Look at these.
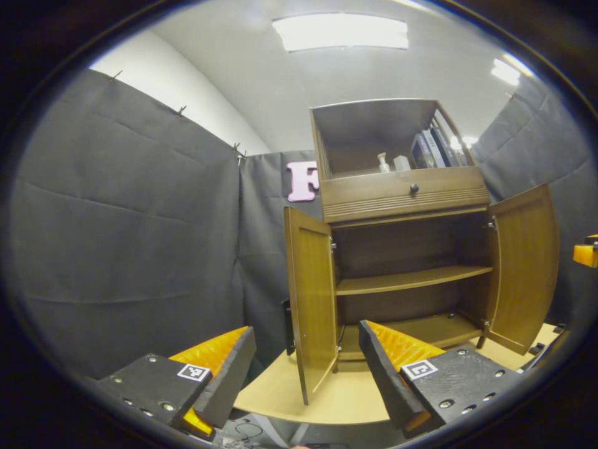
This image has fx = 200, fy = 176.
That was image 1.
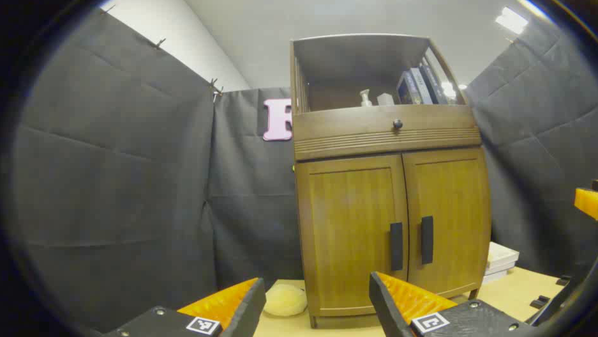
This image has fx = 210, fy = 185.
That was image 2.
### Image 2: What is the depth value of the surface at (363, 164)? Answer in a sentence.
It's 48.6 cm away.

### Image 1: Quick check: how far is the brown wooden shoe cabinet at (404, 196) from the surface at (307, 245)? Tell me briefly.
Roughly 39.3 cm.

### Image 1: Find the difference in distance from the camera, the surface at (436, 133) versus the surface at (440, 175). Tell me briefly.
15.8 cm.

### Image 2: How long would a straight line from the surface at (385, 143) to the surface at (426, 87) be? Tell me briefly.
Straight line: 43.3 cm.

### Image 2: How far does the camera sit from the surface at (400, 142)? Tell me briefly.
47.4 cm or so.

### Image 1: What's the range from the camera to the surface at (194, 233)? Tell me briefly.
Somewhere near 108.6 cm.

